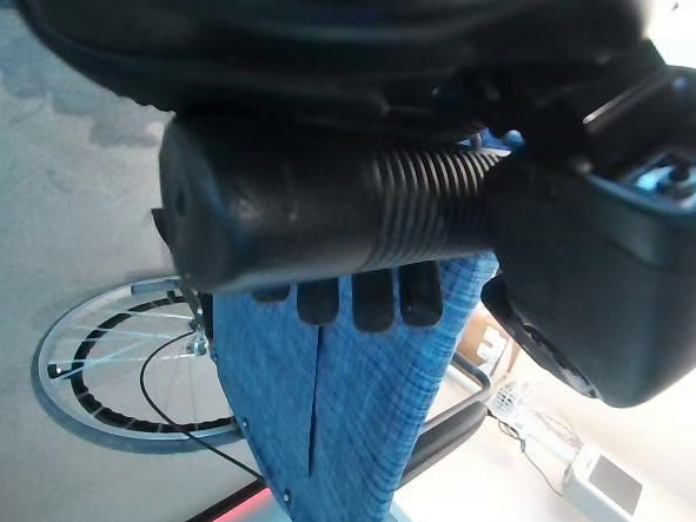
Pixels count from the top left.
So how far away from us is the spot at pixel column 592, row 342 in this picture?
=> I'd estimate 2.5 in.
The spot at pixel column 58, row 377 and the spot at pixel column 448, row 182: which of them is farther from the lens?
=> The more distant is the spot at pixel column 58, row 377.
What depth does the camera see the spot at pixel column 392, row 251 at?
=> 2.9 in or so.
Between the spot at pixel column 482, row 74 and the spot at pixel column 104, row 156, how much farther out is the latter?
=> About 25.7 in.
